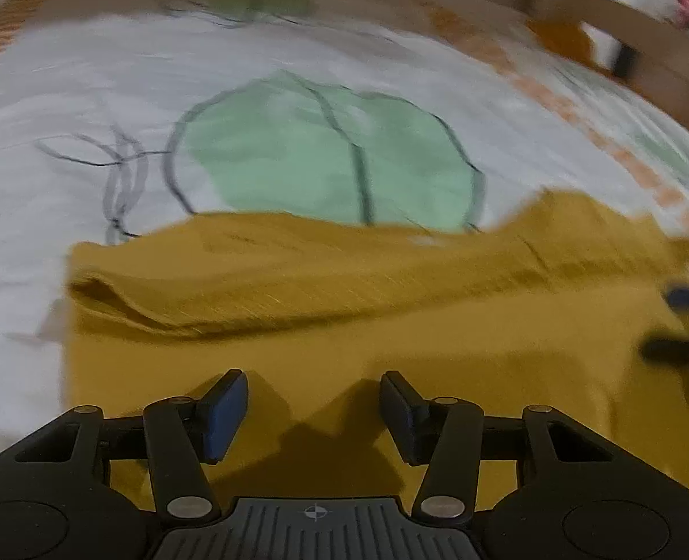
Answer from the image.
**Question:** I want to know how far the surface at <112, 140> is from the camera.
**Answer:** It's roughly 27cm from the lens.

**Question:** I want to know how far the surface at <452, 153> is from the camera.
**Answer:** It's roughly 32cm from the lens.

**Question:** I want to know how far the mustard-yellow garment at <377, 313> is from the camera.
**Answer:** It's roughly 18cm from the lens.

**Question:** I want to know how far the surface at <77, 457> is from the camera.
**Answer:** It's roughly 7cm from the lens.

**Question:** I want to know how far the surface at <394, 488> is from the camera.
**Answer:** It's roughly 13cm from the lens.

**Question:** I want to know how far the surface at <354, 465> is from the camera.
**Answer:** It's roughly 13cm from the lens.

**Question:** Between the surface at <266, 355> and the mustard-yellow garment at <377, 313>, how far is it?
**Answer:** My estimate is 5cm.

